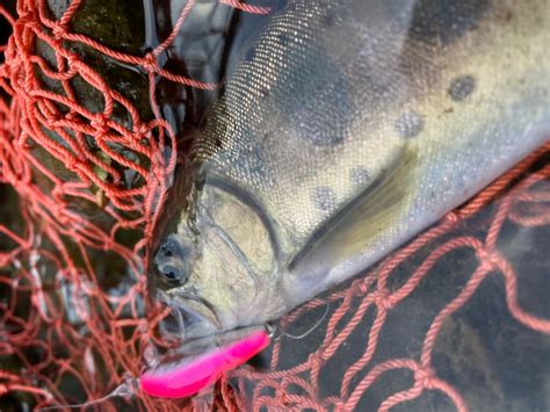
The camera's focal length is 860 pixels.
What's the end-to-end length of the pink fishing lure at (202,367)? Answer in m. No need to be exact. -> 0.05 m
